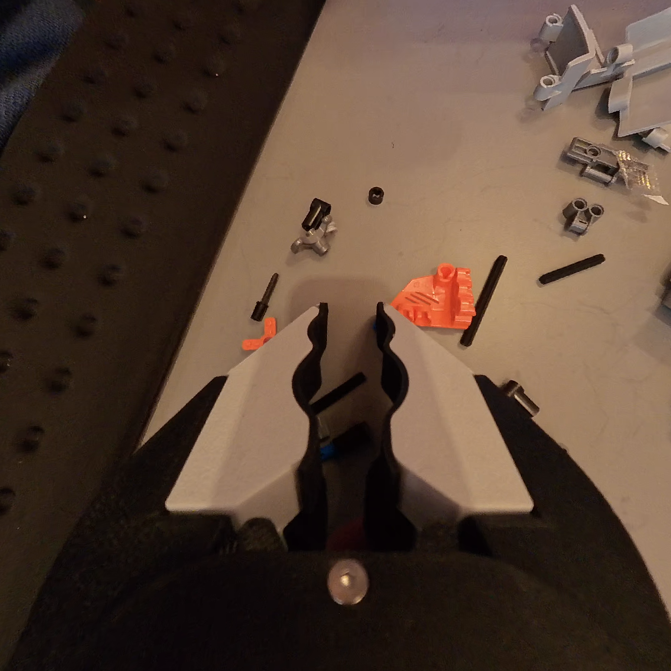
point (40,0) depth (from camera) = 18.2 cm
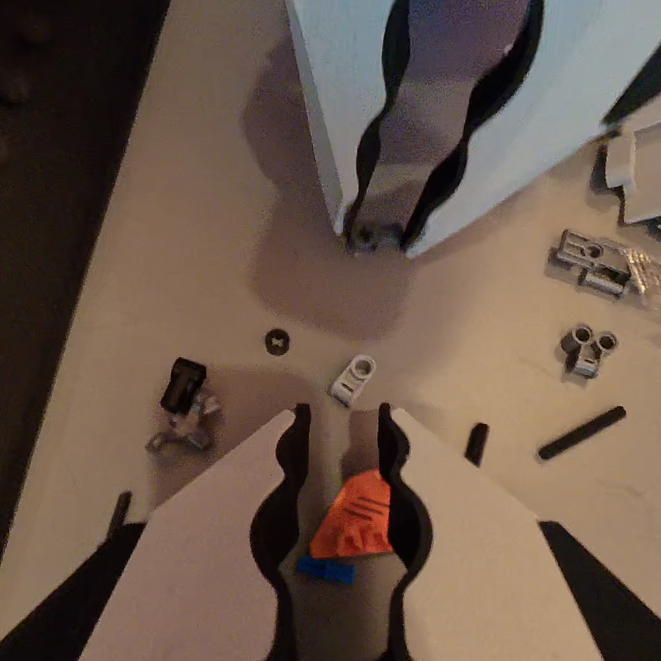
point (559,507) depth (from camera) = 16.3 cm
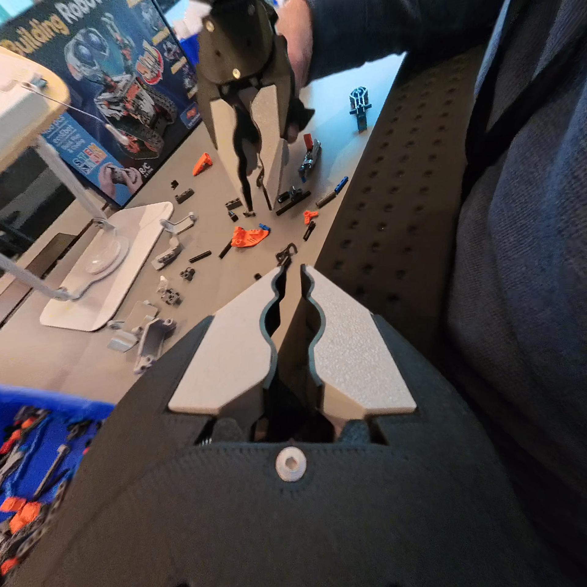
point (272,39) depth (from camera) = 19.9 cm
